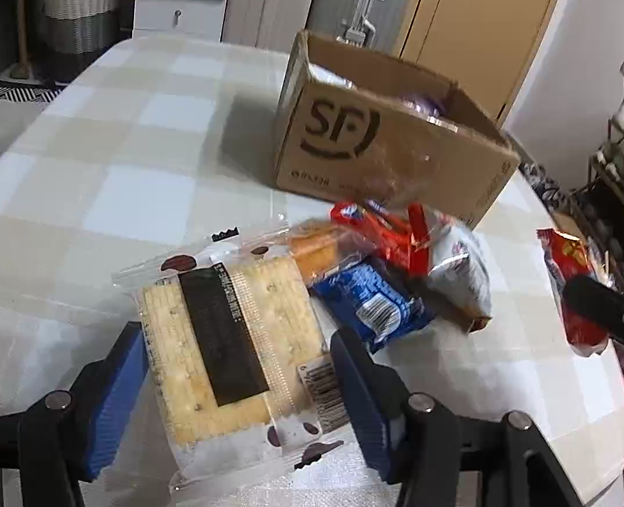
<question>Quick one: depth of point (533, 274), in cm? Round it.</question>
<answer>Somewhere near 41 centimeters.</answer>
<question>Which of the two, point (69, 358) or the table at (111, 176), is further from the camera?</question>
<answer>I'd go with the table at (111, 176).</answer>
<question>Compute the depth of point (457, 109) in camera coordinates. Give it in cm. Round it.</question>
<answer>About 41 centimeters from the camera.</answer>
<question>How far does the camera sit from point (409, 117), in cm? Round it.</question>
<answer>That's 29 centimeters.</answer>
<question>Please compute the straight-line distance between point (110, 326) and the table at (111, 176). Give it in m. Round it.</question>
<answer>My estimate is 0.16 meters.</answer>
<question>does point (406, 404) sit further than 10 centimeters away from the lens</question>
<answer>Nope</answer>
